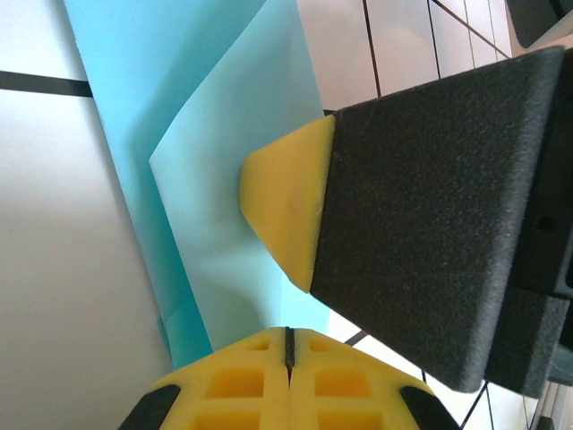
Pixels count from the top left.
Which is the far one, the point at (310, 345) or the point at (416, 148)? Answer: point at (310, 345)
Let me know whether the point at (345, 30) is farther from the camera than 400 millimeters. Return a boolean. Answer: False
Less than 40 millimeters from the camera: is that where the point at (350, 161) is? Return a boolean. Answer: False
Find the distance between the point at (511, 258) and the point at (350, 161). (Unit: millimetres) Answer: 30
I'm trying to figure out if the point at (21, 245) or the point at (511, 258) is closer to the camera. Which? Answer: point at (511, 258)
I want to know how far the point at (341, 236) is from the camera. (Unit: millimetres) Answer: 68
